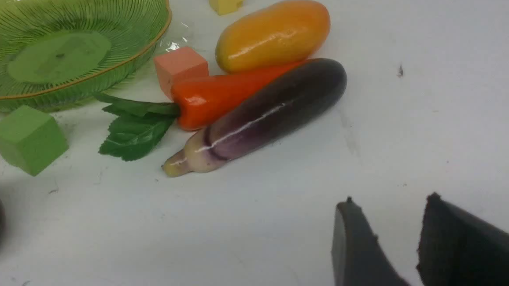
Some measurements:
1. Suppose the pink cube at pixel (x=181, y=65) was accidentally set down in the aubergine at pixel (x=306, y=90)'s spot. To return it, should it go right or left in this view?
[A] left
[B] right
[A] left
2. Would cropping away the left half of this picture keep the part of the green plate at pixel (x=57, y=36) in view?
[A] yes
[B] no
[B] no
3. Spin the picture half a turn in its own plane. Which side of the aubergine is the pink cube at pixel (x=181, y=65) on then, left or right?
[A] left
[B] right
[B] right
